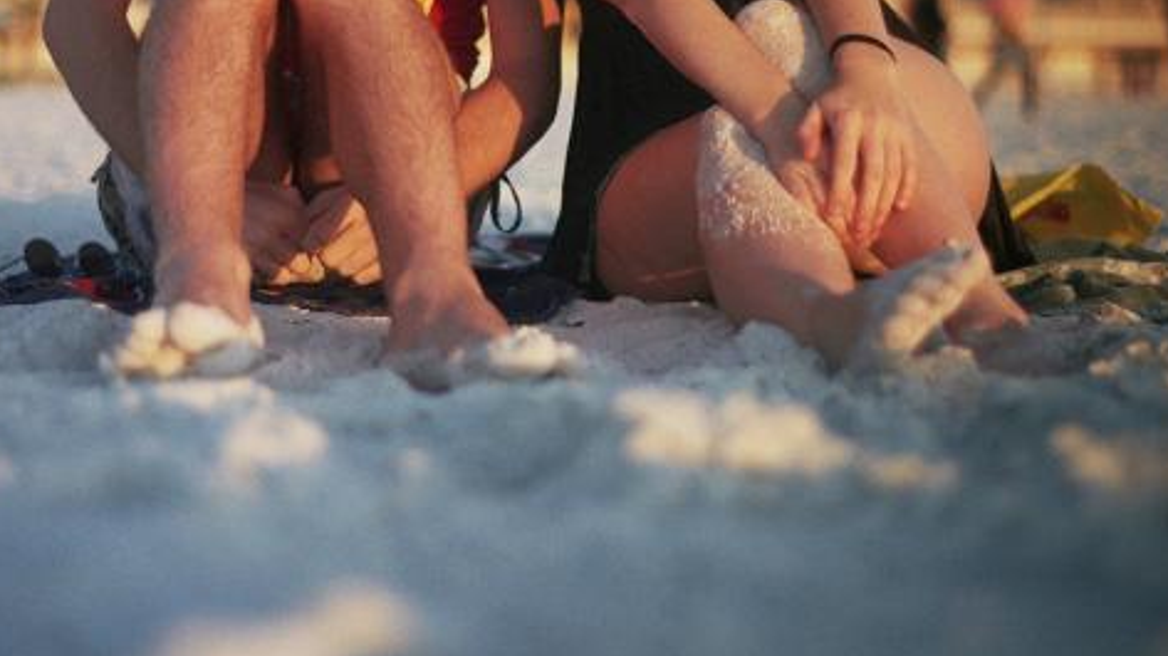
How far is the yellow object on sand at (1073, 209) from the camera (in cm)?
344.3
